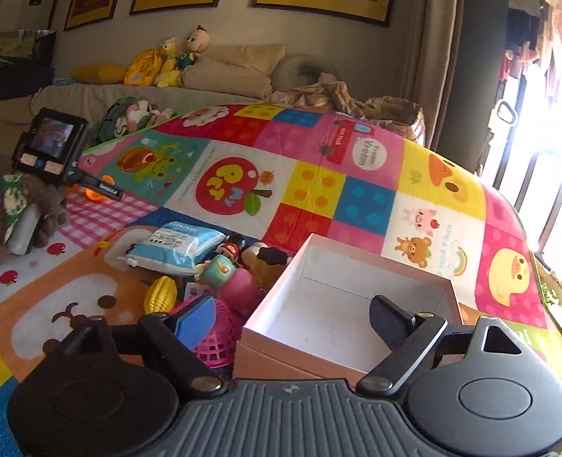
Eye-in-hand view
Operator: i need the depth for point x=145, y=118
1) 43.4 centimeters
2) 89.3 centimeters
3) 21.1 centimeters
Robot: 2
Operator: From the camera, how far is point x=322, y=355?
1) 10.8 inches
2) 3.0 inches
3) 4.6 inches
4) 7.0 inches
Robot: 1
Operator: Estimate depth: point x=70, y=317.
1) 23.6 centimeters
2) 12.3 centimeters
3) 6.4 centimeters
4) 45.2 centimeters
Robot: 1
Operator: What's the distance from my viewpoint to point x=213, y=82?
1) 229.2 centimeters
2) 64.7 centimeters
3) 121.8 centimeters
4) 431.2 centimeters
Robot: 3
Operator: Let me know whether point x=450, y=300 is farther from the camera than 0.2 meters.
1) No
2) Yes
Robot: 2
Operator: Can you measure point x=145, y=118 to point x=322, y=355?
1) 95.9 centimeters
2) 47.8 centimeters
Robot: 1
